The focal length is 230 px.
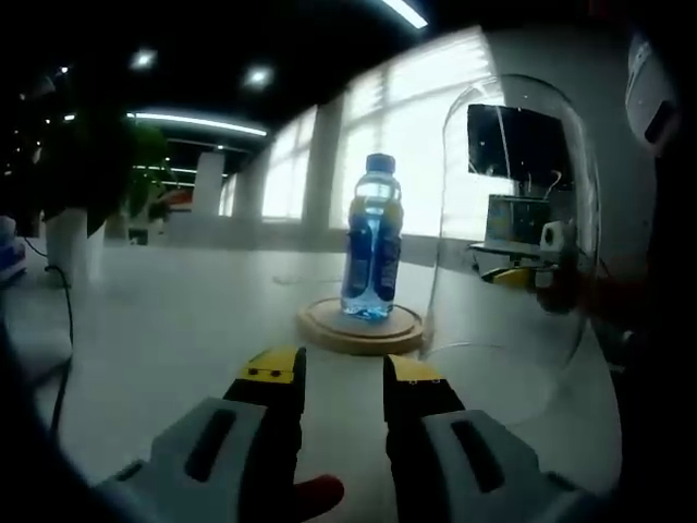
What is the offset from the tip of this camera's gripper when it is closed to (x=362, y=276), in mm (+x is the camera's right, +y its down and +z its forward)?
(10, -26, 151)

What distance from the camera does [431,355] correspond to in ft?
0.79

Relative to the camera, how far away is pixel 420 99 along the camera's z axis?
1524mm

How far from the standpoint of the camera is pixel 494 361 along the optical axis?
21.1 cm

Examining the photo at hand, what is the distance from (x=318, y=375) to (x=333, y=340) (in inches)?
2.06

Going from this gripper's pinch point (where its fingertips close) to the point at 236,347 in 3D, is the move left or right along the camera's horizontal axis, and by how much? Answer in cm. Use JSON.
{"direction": "left", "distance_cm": 12.8}

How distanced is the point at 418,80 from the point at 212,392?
2229 millimetres

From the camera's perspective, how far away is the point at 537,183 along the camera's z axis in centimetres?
76.2

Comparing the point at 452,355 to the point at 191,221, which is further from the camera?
the point at 191,221

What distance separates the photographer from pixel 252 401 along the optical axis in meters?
0.06

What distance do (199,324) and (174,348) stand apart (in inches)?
3.05

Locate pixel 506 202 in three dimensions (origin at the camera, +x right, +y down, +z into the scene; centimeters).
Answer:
(72.9, -26.0, 92.0)

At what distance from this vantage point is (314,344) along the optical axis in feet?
0.82

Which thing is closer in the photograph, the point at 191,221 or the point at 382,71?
the point at 191,221

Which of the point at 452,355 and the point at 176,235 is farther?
the point at 176,235

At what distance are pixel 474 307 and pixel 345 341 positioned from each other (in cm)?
33.5

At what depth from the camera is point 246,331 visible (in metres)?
0.26

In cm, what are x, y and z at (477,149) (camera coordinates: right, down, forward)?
(55.1, -48.0, 86.0)

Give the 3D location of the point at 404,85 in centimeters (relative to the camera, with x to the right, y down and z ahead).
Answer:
(43.9, -153.0, 162.6)

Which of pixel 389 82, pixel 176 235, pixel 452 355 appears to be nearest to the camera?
pixel 452 355

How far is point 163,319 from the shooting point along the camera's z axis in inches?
9.05

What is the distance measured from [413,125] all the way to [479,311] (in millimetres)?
1679

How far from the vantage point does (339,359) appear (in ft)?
0.73

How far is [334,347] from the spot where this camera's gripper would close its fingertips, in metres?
0.12

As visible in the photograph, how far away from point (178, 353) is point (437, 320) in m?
0.38

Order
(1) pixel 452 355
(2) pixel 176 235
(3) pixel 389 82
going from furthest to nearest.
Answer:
1. (3) pixel 389 82
2. (2) pixel 176 235
3. (1) pixel 452 355

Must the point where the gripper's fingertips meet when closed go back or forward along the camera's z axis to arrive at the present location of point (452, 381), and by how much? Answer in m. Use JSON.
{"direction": "forward", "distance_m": 0.056}
